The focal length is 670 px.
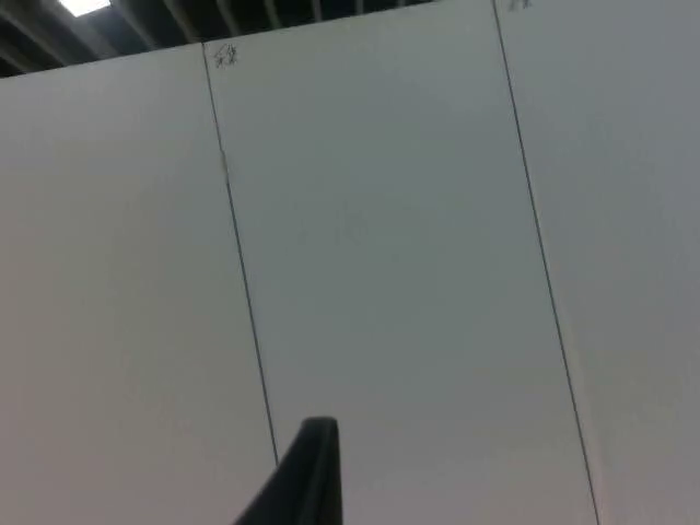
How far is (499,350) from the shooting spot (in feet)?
2.89

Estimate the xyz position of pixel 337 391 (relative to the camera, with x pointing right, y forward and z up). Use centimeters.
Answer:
(-2.2, 88.2, -15.3)

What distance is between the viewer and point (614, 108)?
2.936 feet

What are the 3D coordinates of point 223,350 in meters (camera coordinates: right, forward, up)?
(-0.175, 0.897, -0.102)

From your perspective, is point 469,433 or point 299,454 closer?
point 299,454

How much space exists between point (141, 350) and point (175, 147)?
0.28 meters

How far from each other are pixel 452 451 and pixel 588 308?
10.16 inches

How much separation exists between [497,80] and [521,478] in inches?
20.64

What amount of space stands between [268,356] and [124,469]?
0.24 m

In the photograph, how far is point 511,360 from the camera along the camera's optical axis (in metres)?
0.88

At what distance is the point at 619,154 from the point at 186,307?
610 millimetres

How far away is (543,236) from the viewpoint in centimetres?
88.7

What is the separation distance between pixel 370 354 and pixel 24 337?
46.4 centimetres

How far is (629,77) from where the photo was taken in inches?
35.33

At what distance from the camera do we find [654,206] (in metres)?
0.89

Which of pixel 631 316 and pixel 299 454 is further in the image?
pixel 631 316

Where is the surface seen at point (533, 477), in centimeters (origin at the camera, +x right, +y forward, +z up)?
(23.1, 87.5, -26.3)

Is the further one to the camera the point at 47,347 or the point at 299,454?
the point at 47,347

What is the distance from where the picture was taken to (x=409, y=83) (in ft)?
2.95

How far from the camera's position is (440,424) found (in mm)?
878

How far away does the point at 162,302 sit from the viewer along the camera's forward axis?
2.962ft
